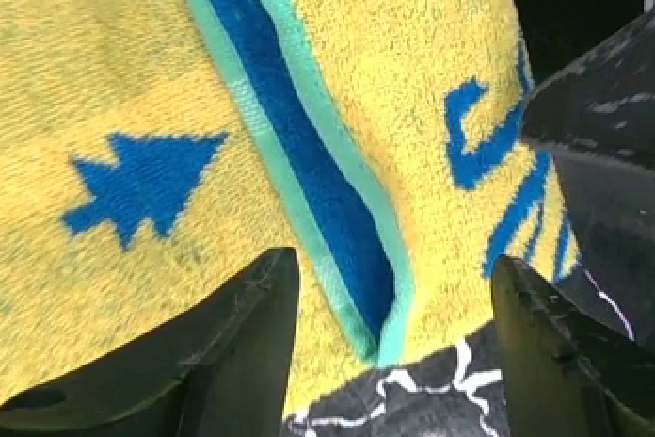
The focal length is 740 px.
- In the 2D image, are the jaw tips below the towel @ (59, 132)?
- yes
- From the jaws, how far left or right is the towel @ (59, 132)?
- 2.9 inches to the left
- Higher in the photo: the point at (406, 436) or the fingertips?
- the fingertips
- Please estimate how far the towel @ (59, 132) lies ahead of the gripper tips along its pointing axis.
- 1.1 inches
